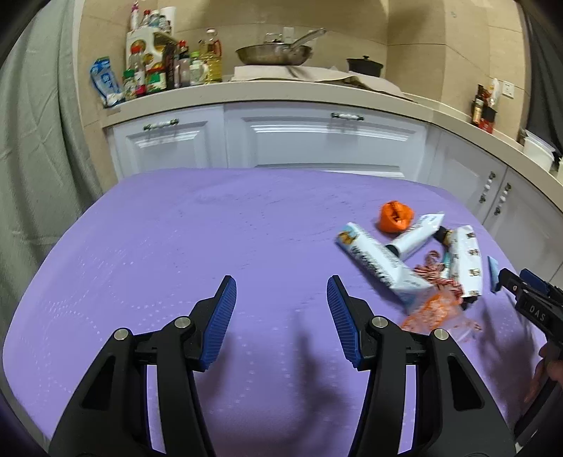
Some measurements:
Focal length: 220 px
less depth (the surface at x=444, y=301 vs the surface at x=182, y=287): the surface at x=444, y=301
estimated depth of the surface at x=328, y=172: 41.4 centimeters
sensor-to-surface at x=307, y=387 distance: 12.7 centimeters
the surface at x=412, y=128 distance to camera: 69.2 centimeters
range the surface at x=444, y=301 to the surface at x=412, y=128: 81.5 centimeters
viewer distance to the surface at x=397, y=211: 25.3 centimeters
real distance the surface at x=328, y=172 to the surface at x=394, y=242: 23.4 centimeters
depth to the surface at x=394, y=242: 21.9 centimeters
